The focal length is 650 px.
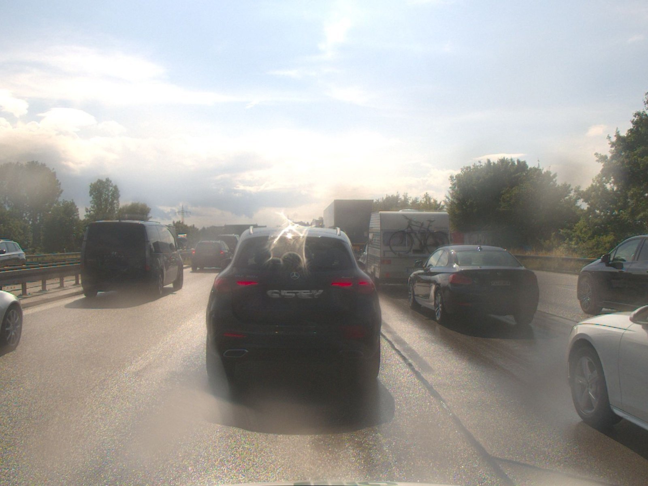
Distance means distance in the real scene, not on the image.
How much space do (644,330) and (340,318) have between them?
2.64 metres

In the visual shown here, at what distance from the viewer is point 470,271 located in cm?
1163

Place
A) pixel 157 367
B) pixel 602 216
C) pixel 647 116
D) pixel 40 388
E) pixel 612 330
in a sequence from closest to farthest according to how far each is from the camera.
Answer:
1. pixel 612 330
2. pixel 40 388
3. pixel 157 367
4. pixel 647 116
5. pixel 602 216

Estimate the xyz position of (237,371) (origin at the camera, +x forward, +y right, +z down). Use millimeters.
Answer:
(7290, -966, 1366)

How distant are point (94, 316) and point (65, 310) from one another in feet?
5.57

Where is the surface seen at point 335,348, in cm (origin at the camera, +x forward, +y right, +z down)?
(629, 11, 97)

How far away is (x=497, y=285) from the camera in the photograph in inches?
452

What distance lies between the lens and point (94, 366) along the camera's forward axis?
308 inches

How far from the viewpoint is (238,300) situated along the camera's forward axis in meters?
6.31

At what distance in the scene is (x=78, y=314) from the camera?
1308 centimetres

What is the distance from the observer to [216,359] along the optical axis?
262 inches

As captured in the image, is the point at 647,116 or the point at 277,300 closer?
the point at 277,300

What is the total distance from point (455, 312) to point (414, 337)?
4.37ft

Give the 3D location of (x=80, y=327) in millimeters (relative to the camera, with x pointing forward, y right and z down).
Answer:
(11406, -4281, 1408)

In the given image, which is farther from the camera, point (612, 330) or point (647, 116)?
point (647, 116)

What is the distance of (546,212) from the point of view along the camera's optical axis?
168 feet

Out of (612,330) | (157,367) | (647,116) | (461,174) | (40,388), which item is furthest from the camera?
(461,174)

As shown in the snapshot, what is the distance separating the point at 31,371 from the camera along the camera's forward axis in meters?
7.58

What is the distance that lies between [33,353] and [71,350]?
0.55 meters

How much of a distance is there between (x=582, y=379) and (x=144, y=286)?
12.3 m

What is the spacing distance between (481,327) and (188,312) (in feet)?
19.6

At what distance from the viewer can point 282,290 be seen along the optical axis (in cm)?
642

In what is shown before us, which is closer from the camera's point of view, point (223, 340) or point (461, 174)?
point (223, 340)
